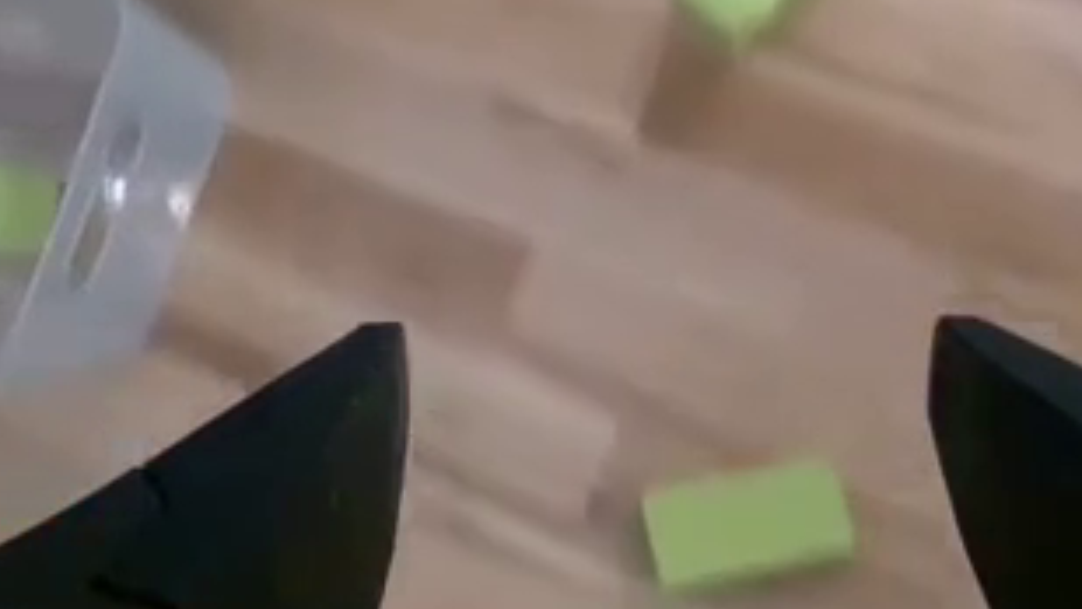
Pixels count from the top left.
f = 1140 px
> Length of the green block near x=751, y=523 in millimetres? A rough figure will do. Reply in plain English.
Around 61 millimetres, longest side.
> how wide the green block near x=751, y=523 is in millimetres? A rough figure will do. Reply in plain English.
Roughly 31 millimetres.
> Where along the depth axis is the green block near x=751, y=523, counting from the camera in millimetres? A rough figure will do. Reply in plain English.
Looks like 348 millimetres.
